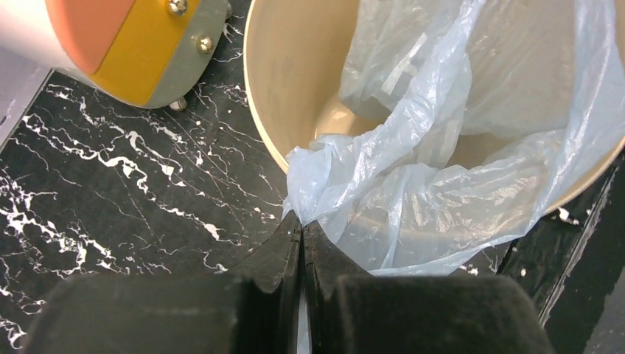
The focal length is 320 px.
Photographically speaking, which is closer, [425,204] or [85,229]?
[425,204]

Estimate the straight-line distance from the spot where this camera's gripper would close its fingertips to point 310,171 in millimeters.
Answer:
23

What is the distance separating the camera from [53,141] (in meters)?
0.477

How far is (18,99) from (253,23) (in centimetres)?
50.2

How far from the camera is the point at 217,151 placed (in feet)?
1.477

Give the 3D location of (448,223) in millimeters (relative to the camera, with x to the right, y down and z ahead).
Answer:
(72, 22, 160)

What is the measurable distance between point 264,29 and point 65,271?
45.4 cm

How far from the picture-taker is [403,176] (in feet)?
0.523

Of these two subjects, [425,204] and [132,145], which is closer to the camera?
[425,204]

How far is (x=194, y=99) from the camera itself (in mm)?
464

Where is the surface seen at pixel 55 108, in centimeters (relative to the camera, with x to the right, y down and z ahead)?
(-38.6, -11.0, 48.4)

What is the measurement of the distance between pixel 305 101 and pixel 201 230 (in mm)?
226

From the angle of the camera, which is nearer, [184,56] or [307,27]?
[307,27]

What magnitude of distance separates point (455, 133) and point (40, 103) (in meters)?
0.592

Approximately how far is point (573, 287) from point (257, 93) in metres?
0.440

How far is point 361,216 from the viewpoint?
151mm

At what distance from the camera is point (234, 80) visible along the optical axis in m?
0.462

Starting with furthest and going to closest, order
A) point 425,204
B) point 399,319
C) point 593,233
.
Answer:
point 593,233, point 425,204, point 399,319

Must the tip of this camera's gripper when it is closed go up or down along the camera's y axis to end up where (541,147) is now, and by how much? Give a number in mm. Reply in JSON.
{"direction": "up", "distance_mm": 35}

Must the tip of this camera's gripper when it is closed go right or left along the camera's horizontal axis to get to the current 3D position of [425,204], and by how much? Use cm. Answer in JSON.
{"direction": "right", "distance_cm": 6.2}

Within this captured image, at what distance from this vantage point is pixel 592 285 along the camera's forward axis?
382 mm

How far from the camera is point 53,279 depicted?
449mm

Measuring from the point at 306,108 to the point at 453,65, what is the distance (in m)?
0.229

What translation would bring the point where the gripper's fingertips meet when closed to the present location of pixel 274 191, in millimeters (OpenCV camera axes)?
(-41, -2, 286)

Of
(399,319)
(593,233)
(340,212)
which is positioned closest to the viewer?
(399,319)

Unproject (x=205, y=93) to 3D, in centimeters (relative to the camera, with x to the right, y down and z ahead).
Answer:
(-14.7, -12.6, 46.3)

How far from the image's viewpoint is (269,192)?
436 mm
